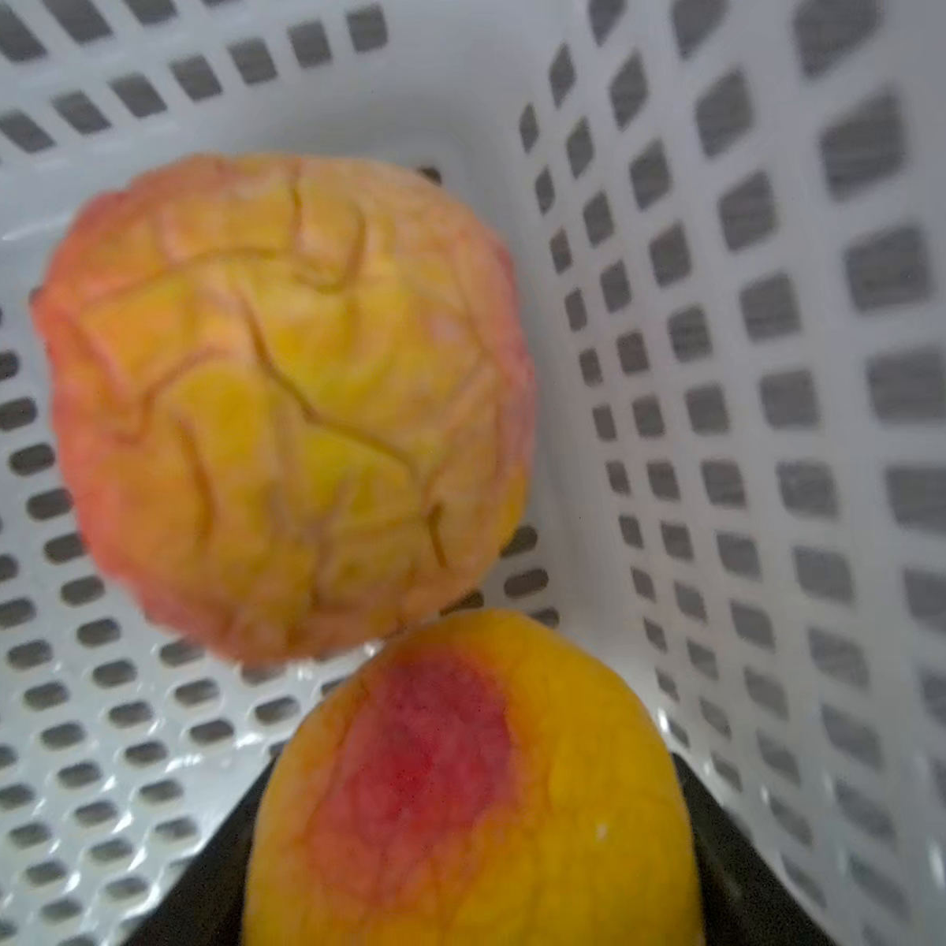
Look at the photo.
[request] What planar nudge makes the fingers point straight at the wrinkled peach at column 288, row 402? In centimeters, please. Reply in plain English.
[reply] Go 2.4 cm to the left and 6.8 cm up.
